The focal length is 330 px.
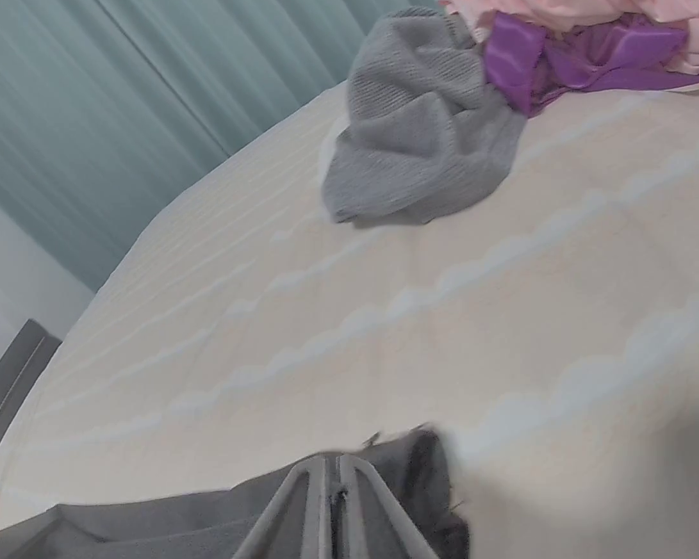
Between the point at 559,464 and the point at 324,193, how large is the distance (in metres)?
0.229

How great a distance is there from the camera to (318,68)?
1.193 metres

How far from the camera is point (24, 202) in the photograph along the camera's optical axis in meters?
1.539

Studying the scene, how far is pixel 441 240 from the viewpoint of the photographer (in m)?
0.192

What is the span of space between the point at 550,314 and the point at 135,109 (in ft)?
5.725

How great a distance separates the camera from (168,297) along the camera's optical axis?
15.77 inches

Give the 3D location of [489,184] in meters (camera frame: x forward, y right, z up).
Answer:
(0.194, 0.087, 0.058)

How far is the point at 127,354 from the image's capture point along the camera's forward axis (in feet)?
1.156

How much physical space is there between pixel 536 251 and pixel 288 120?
3.248 feet

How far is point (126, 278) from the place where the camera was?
0.709m

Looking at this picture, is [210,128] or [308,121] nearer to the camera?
[308,121]

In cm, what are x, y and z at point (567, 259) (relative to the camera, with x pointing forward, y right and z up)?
(13.5, 9.8, 0.9)

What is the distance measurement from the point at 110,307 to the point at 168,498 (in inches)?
24.19

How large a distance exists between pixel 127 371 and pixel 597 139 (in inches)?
18.61

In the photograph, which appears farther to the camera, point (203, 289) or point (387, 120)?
point (203, 289)

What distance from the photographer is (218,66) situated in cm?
116.7

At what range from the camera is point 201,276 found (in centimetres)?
37.7

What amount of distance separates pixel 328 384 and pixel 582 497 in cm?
11.7

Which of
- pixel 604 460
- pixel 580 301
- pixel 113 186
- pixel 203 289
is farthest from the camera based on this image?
pixel 113 186

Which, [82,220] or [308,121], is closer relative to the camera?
[308,121]

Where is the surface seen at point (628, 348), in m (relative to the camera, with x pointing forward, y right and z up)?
(0.097, 0.099, -0.023)

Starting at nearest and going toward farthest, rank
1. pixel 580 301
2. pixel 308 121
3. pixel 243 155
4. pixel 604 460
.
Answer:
pixel 604 460 → pixel 580 301 → pixel 308 121 → pixel 243 155

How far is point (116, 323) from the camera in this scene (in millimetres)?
481
